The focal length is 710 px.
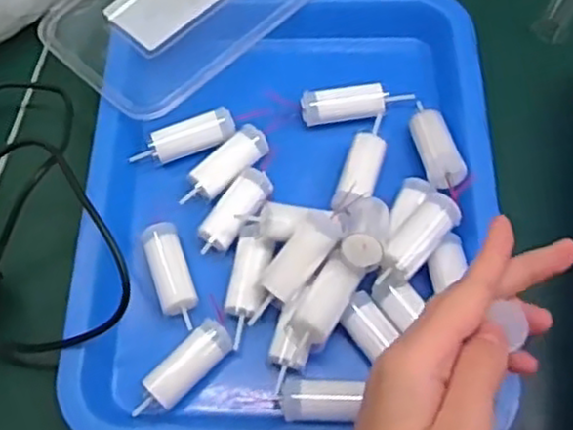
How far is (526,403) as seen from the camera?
1.213ft

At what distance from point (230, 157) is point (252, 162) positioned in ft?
0.04

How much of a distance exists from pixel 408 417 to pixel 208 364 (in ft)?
0.45

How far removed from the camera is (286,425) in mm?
351

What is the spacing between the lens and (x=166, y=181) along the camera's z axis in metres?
0.42

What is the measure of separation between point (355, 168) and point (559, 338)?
5.48 inches

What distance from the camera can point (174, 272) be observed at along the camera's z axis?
38.3cm

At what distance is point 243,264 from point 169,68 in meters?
0.13

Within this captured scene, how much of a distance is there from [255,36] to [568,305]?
0.24 metres

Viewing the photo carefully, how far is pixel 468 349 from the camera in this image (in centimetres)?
27.1

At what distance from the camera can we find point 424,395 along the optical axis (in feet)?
0.83

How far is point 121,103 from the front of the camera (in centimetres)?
41.8

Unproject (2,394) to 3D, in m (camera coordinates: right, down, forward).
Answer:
(-0.153, 0.096, 0.380)

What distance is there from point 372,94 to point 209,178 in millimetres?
110

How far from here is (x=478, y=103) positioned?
413 millimetres

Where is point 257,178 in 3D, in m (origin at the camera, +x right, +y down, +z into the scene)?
(-0.017, -0.021, 0.406)

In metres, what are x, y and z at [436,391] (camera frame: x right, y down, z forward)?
(0.053, 0.063, 0.256)

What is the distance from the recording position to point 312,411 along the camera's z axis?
1.140 feet
